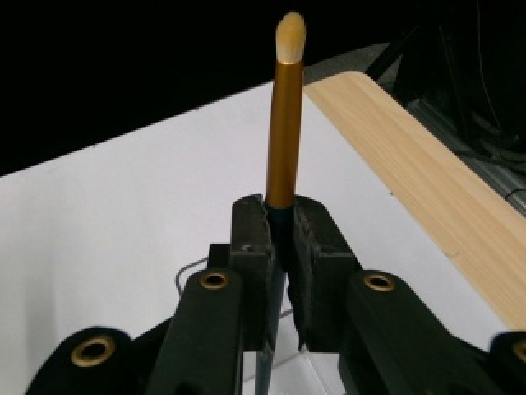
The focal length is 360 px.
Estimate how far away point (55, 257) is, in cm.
32.1
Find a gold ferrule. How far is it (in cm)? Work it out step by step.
Position in the image: (286, 94)
Edges: (280, 208), (289, 65)
Size in pixels = √((289 − 280)² + (208 − 65)²) = 143 px
Physical size ≈ 3.5 cm
Distance from the camera = focal length × physical size / size in pixels = 360 × 3.5 / 143 = 8.8 cm
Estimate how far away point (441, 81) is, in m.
1.28
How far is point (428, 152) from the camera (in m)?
0.38
